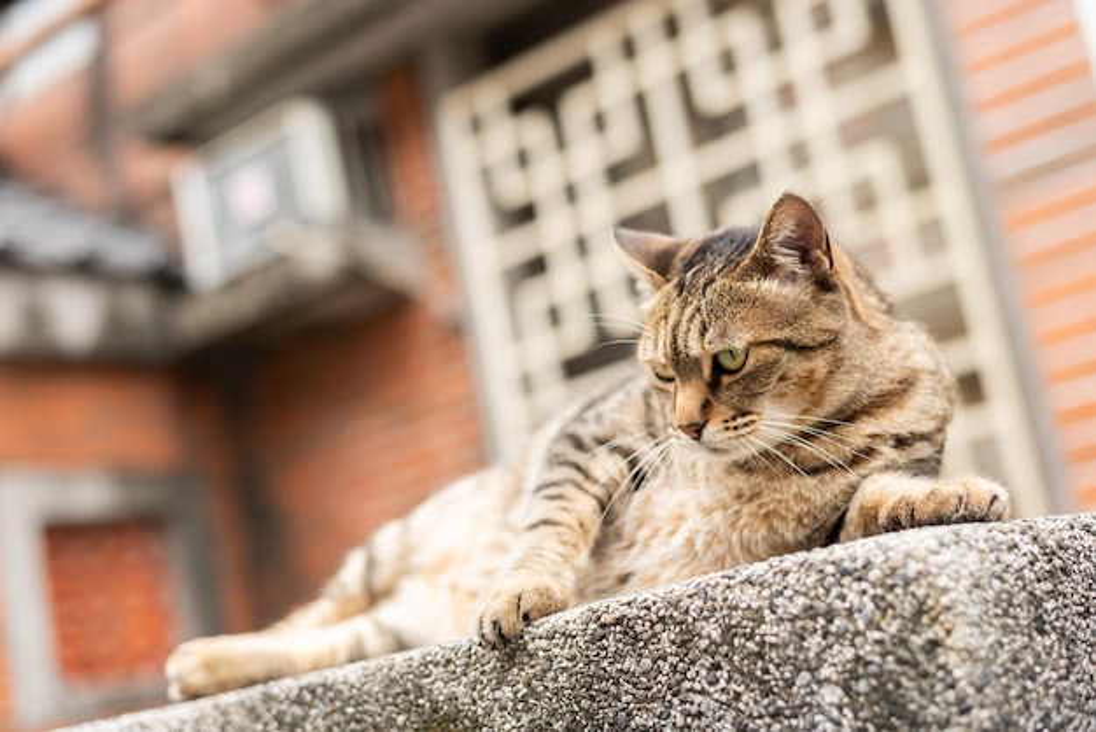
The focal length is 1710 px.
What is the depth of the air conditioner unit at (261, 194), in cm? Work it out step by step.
Edges: (181, 234), (339, 145)
Actual span ≈ 21.9 cm
Apparent span = √((339 - 181)² + (234 - 145)²) = 181 px
Depth = focal length × actual span / apparent span = 1710 × 21.9 / 181 = 206.9 cm
